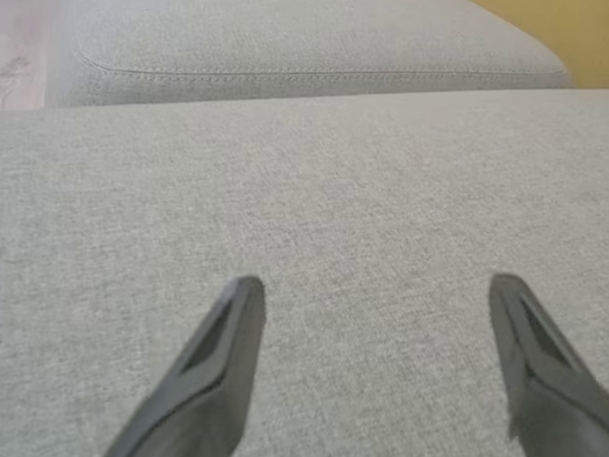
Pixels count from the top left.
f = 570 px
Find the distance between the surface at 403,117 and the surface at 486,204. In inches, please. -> It comes to 4.1 inches.
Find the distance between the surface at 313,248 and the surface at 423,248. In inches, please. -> It comes to 1.6 inches.
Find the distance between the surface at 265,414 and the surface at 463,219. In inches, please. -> It comes to 4.6 inches.
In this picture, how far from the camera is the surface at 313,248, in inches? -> Maybe 7.7 inches.
